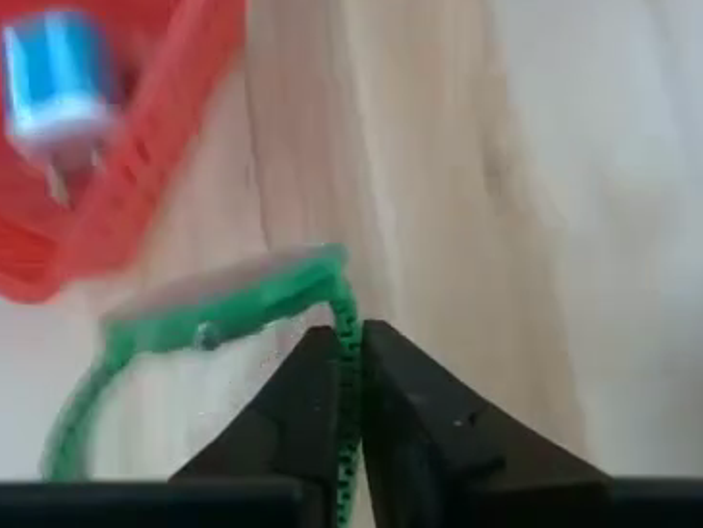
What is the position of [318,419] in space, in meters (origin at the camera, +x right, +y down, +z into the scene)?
(-0.004, 0.017, 0.071)

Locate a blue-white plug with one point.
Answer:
(52, 78)

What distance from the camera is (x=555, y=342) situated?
0.562ft

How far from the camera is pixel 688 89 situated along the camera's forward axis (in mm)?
182

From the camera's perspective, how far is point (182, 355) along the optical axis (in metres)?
0.176

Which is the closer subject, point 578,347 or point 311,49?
point 578,347

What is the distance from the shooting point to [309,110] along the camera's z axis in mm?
187

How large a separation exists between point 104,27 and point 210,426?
0.427ft

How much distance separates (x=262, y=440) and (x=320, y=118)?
0.447 feet

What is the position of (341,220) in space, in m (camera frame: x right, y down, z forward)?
(-0.003, -0.013, 0.180)

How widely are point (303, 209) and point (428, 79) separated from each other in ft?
0.177

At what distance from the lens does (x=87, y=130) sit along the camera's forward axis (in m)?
0.161

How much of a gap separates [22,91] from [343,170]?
0.091m

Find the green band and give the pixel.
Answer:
(205, 330)

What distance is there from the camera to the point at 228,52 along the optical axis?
0.188 meters

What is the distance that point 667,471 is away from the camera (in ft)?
0.539

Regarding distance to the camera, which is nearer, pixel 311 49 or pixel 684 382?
pixel 684 382

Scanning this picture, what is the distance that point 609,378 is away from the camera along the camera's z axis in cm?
16.9
